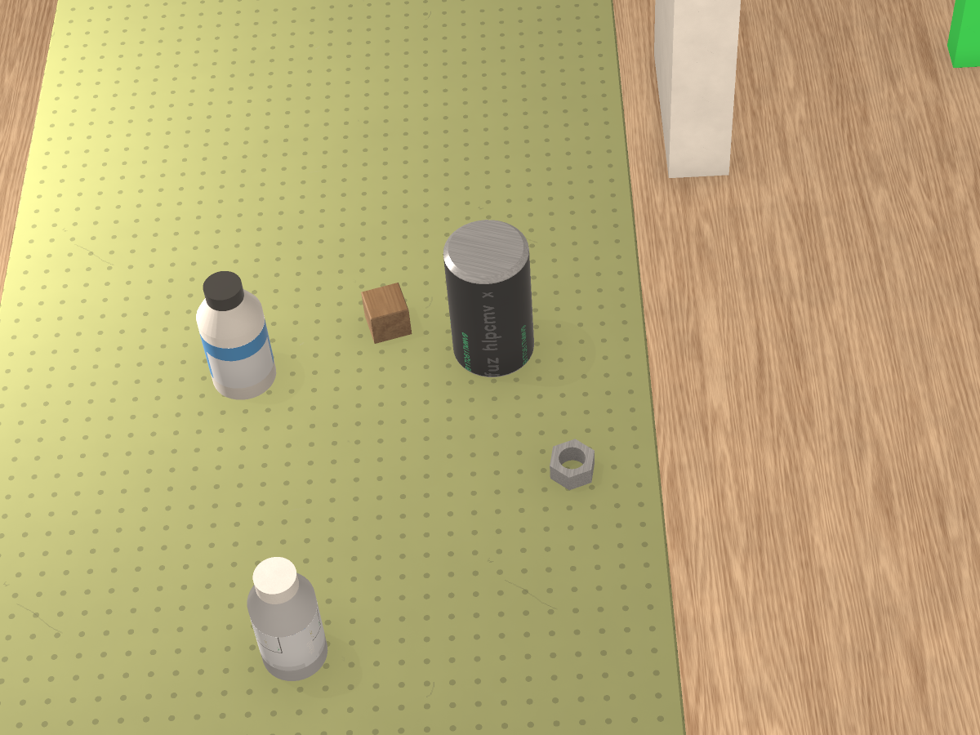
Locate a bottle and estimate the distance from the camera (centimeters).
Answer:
(235, 338), 143.3 centimeters

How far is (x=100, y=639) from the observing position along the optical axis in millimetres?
1358

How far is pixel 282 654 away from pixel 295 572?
7.2 centimetres

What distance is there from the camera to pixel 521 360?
4.874 ft

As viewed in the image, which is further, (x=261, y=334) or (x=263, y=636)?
(x=261, y=334)

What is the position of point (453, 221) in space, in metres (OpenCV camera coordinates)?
(-0.031, -0.126, 1.603)

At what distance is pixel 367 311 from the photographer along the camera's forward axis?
4.950ft

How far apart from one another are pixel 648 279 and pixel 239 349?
1121mm

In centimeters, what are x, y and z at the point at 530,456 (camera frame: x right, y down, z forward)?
(3.1, 6.9, 144.2)

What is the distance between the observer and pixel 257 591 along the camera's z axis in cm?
126.1

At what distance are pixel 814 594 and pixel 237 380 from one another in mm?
938

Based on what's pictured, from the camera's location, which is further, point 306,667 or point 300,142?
point 300,142

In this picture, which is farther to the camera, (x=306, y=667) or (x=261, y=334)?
(x=261, y=334)

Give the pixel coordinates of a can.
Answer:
[489, 297]

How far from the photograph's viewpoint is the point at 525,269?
4.644 feet

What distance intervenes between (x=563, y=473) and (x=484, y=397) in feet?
0.358

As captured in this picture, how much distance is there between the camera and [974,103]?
104.81 inches

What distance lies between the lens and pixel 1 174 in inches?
105.33

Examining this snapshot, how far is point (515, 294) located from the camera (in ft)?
4.662
